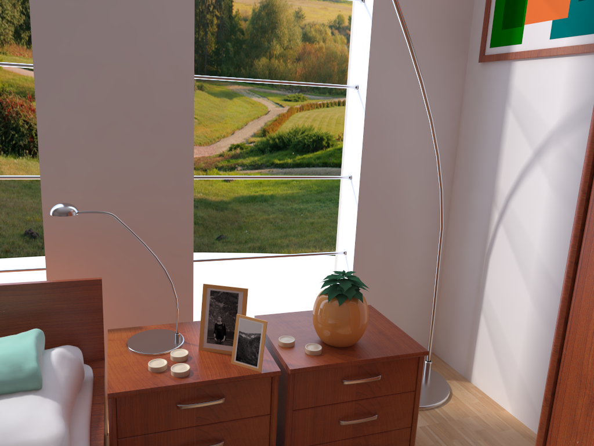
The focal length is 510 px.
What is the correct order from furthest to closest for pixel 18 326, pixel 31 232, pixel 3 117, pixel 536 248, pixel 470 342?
pixel 31 232 → pixel 3 117 → pixel 470 342 → pixel 536 248 → pixel 18 326

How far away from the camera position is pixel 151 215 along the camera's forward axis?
1.88 meters

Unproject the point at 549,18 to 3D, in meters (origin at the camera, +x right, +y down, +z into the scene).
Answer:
(0.86, -0.70, 1.76)

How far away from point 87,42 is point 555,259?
1.74m

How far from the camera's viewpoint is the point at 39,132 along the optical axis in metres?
1.70

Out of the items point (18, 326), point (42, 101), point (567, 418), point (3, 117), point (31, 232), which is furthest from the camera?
point (31, 232)

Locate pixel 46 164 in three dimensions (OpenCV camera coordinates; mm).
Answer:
(-840, -196, 1727)

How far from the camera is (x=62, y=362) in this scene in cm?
142

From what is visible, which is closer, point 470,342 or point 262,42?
point 470,342

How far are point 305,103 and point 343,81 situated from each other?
1.04 ft

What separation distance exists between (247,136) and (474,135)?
2075mm

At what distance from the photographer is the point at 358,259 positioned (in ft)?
7.27

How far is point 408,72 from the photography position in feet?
6.88

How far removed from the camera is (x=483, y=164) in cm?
210

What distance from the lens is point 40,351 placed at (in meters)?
1.40

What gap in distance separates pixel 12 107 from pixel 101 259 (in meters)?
2.22

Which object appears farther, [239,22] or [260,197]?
[260,197]

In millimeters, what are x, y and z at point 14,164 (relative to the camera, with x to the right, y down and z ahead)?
(-1951, -406, 3549)

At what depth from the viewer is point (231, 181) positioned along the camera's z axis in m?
3.94

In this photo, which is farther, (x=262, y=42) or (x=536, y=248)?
(x=262, y=42)

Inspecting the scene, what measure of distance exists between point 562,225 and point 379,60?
0.92m

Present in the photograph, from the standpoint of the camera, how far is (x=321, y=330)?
59.6 inches

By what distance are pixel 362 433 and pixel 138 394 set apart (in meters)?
0.69
